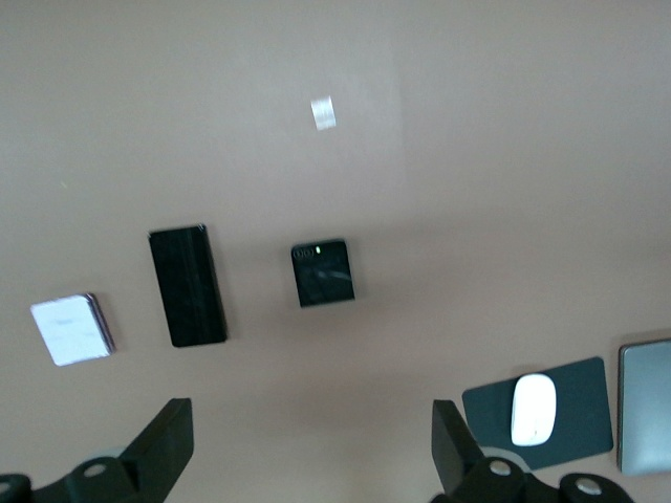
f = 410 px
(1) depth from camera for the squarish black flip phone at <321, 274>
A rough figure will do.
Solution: That's 0.53 metres.
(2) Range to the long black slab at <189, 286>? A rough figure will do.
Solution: Approximately 0.52 metres.
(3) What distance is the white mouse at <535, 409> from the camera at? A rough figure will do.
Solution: 0.57 metres from the camera.
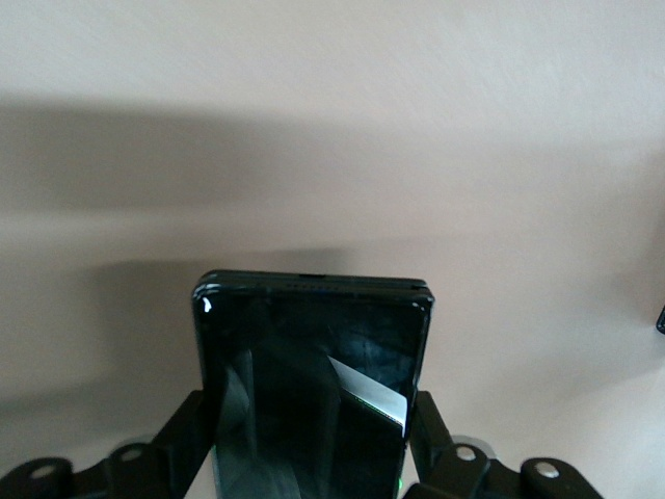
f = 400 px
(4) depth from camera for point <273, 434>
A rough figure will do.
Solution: That's 0.13 metres.
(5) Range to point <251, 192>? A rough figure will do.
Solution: Approximately 0.16 metres.
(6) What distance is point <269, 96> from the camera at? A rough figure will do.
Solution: 0.15 metres from the camera.
